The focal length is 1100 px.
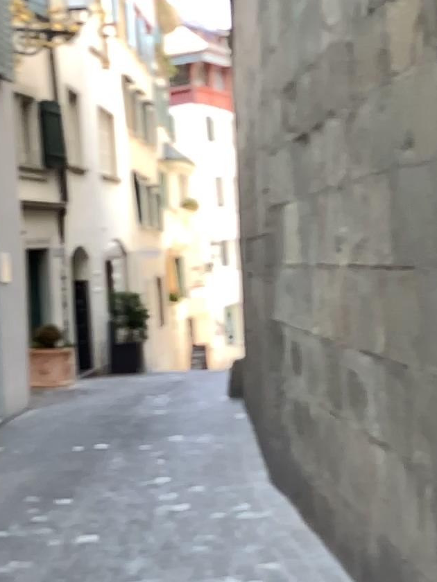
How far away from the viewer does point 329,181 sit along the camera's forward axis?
192 inches

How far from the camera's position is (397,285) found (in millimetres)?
3932

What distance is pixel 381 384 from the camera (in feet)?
13.8

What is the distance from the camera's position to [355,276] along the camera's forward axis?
451 centimetres

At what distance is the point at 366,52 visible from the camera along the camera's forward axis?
418 centimetres
